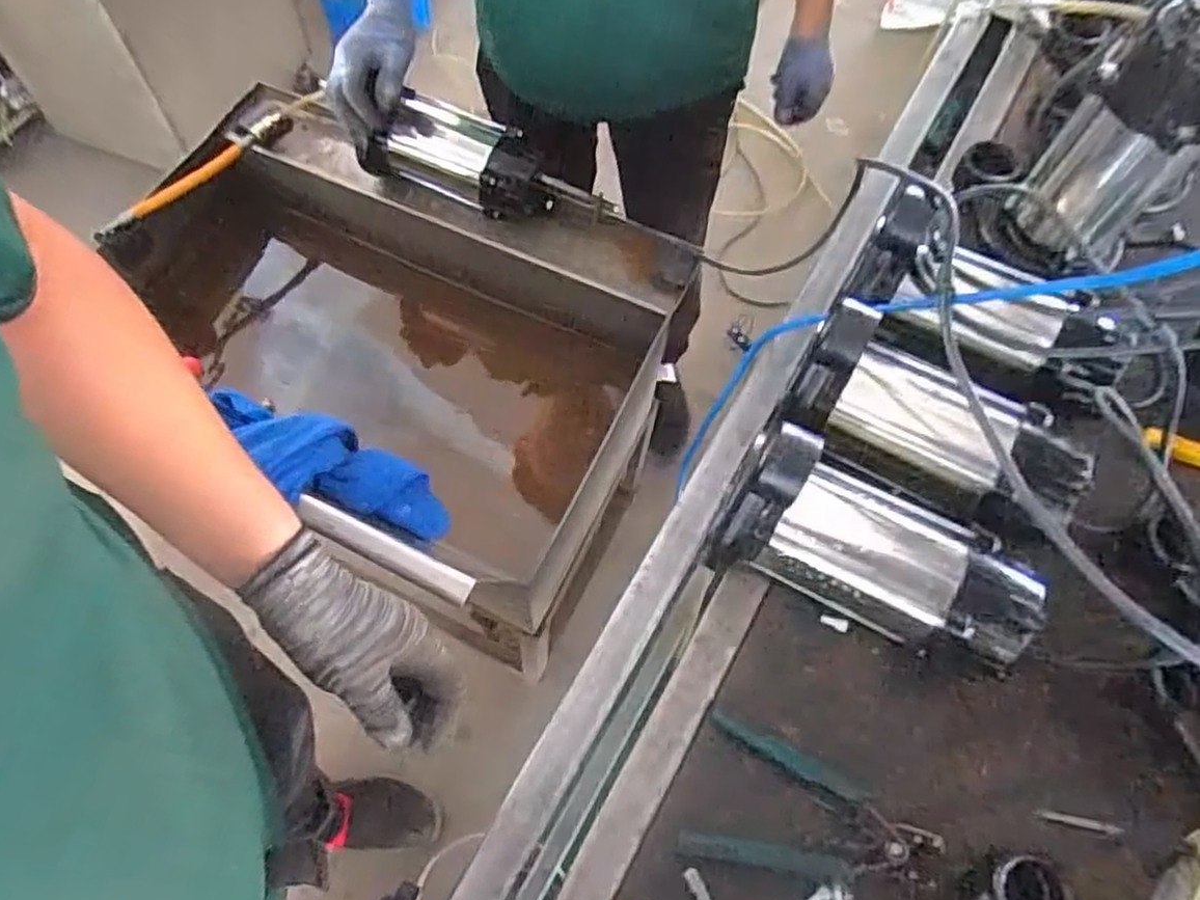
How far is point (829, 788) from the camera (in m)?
0.57
